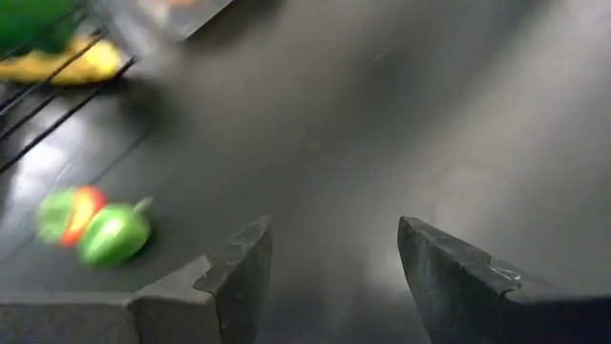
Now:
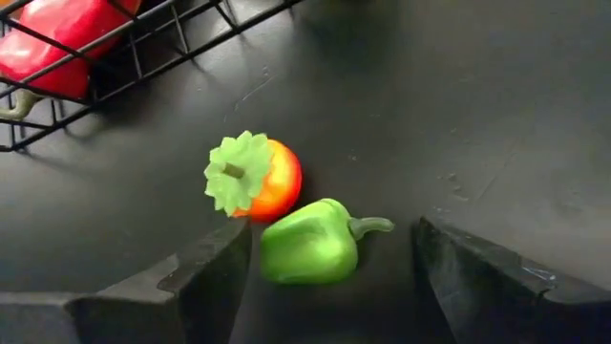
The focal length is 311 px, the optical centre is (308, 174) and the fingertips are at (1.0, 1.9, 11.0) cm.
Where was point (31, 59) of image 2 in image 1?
out of view
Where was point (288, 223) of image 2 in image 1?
[88, 231]
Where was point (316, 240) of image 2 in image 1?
[102, 226]
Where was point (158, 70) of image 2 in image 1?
out of view
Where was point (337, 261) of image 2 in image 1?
[117, 232]
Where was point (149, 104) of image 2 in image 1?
out of view
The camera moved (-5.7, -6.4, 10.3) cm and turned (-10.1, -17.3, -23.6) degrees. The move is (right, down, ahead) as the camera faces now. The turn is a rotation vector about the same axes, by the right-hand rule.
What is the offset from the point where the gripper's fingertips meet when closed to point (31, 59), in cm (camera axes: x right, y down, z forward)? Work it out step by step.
Match in image 1: out of view, so can't triangulate
Estimated depth ≈ 13.3 cm
Right of the camera ≈ -12.0 cm
Down from the camera ≈ -5.0 cm
Offset = (right, down, depth) − fingertips = (-12.0, -5.0, 13.3) − (1.0, 1.9, 11.0) = (-13.0, -6.9, 2.3) cm
Would the fingertips close on that exact spot? no
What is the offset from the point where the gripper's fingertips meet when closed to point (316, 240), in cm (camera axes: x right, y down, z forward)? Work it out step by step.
Match in image 1: (102, 226)
Lens distortion: small
With the camera's turn undone = (102, 226) rotated by (10.1, 17.3, 23.6) degrees = (222, 111)
Disparity in y = 111 − 240 = -129 px
Pixels from centre = 111 − 174 = -63 px
Depth = (focal length × move down − pixels from centre × move ahead) / disparity = (311 × (-6.4) − (-63) × 10.3) / (-129) = (-1990.4 − (-648.9)) / (-129) = -1341.5 / (-129) = 10.4 cm
Right of the camera = (x − centre x) × depth / focal length = (316 − 308) × 10.4 / 311 = 0.3 cm
Down from the camera = (y − centre y) × depth / focal length = (240 − 174) × 10.4 / 311 = 2.2 cm
Offset = (right, down, depth) − fingertips = (0.3, 2.2, 10.4) − (1.0, 1.9, 11.0) = (-0.7, 0.3, -0.6) cm
Would the fingertips close on that exact spot? yes
